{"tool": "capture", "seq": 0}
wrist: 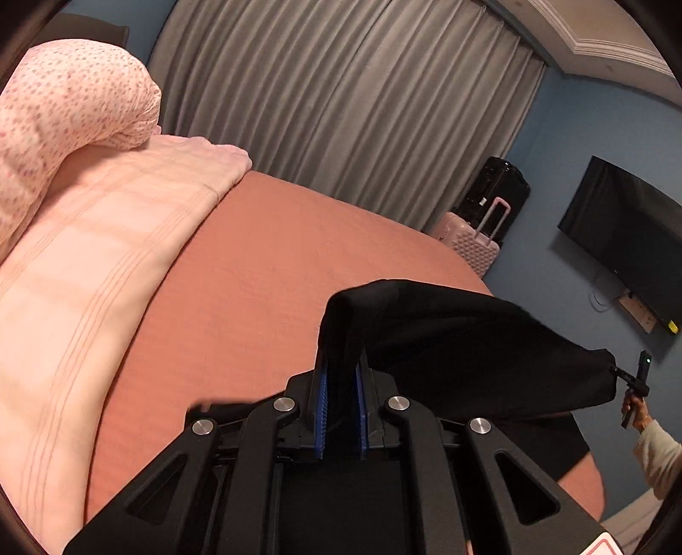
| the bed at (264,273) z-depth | 0.501 m |
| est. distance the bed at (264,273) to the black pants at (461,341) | 0.397 m |
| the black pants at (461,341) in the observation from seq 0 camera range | 0.193 m |
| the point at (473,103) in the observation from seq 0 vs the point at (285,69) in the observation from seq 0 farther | the point at (473,103) in the observation from seq 0 |
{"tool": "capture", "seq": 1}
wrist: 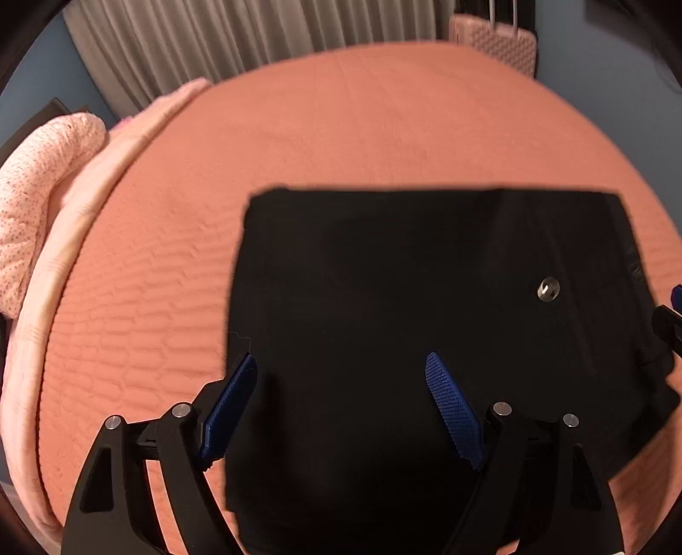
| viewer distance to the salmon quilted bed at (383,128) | 0.328 m |
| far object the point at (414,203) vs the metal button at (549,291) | the point at (414,203) |
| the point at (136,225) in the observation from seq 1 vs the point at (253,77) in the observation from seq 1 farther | the point at (253,77) in the observation from seq 1 |
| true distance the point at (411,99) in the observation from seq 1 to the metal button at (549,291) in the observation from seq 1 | 0.401 m |
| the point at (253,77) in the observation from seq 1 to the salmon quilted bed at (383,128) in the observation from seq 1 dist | 0.699 m |
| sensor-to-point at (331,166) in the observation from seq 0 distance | 1.502 m |
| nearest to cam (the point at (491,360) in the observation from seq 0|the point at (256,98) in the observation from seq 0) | the point at (491,360) in the observation from seq 0 |
